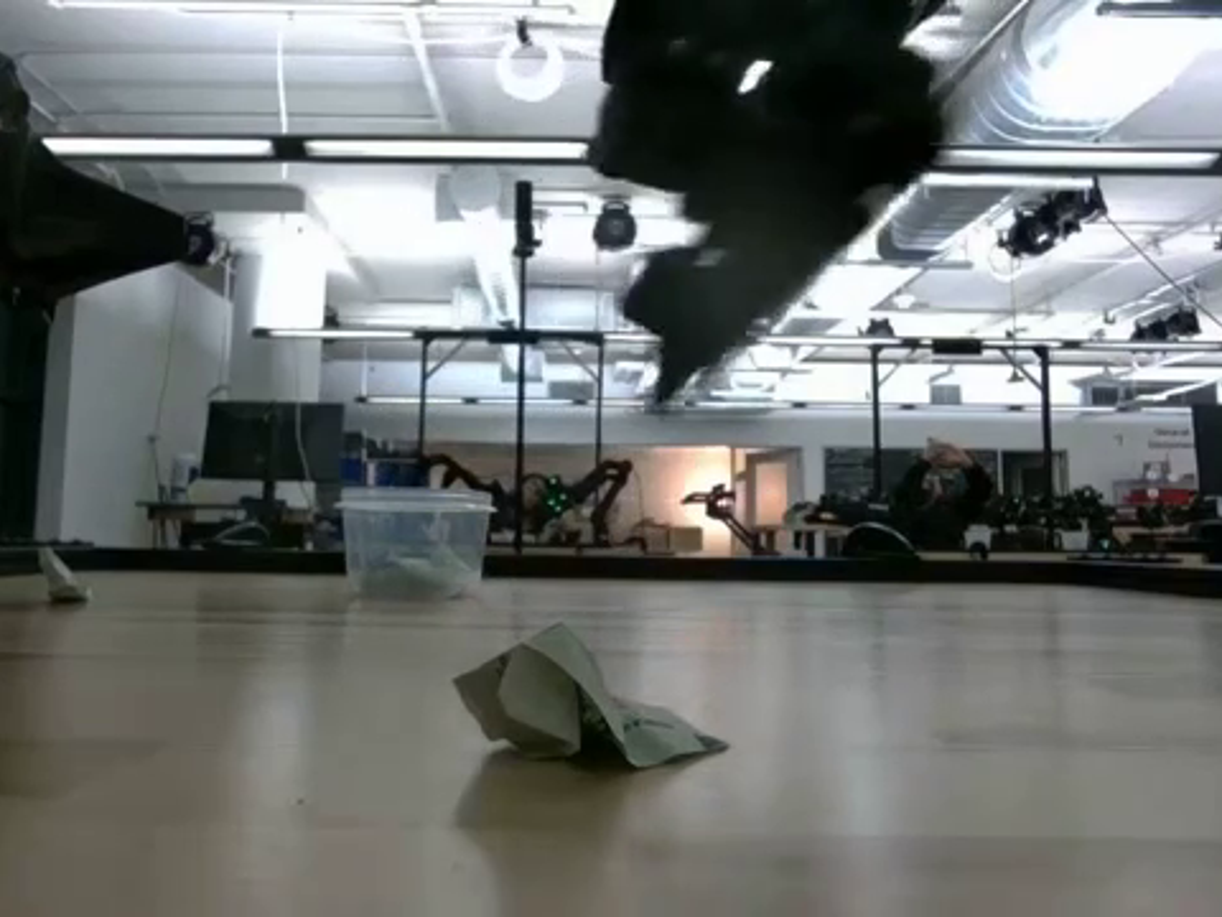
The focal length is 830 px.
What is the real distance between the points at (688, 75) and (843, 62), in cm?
7.2
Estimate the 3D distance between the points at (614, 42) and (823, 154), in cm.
15.0
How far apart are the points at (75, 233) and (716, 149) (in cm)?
29.8
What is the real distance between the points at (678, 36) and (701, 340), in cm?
12.7
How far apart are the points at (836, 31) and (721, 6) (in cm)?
12.2
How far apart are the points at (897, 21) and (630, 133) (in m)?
0.16
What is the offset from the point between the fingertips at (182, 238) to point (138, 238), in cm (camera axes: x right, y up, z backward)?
-1.0, -0.7, 2.5
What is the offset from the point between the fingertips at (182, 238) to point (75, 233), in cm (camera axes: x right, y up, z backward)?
-2.9, -1.0, 4.7
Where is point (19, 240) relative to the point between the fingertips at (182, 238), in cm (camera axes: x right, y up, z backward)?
-4.6, -1.7, 6.1
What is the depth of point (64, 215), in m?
0.39
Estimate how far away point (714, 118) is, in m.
0.35
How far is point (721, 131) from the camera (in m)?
0.35
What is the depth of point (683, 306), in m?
0.38
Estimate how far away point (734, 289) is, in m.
0.30
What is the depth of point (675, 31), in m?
0.33
